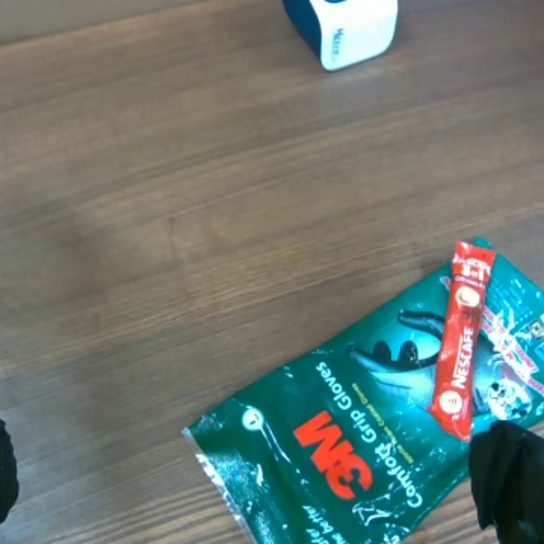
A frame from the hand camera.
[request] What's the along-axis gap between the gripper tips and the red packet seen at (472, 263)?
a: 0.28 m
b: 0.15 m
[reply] a
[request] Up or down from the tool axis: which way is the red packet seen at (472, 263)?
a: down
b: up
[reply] a
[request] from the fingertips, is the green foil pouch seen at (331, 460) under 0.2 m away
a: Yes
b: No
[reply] b
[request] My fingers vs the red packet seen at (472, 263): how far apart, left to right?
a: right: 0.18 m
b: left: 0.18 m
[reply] a
